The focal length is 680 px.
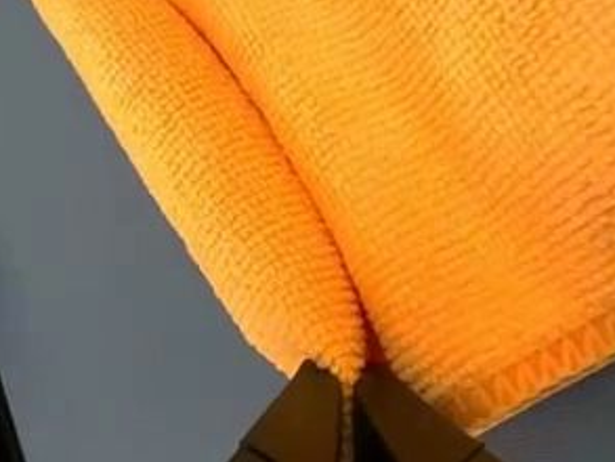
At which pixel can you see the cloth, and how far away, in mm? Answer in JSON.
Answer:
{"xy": [517, 85], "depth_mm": 101}

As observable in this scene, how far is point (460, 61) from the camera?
0.350ft

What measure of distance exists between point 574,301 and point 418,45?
0.153ft

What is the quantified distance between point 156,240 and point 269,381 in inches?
2.24

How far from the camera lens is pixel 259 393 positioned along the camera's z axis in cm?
16.3

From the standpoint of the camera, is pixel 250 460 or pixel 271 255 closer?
pixel 250 460

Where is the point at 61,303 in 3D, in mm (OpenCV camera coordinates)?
(-90, 26, 241)

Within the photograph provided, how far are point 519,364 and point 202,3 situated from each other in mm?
95

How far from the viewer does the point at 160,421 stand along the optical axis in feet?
0.647

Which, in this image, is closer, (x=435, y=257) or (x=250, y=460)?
(x=250, y=460)

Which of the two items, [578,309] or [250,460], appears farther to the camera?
[578,309]

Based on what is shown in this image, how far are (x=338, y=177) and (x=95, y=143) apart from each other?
119 mm

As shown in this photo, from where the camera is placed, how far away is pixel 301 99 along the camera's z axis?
126 mm

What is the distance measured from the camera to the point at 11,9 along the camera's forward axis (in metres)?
0.249

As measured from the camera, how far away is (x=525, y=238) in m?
0.103

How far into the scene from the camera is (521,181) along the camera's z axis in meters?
0.102

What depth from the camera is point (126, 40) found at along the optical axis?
0.139 metres

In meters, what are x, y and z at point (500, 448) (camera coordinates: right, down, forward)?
(0.035, 0.039, 0.122)
